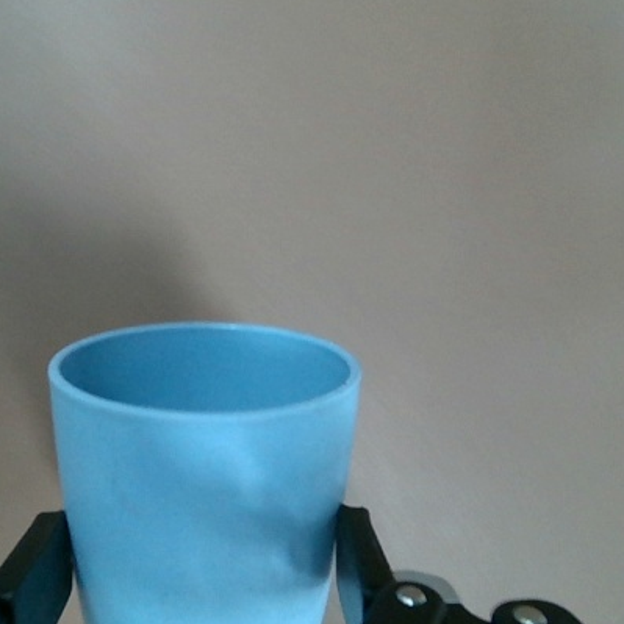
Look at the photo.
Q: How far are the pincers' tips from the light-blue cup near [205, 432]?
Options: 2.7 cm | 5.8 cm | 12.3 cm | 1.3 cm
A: 5.8 cm
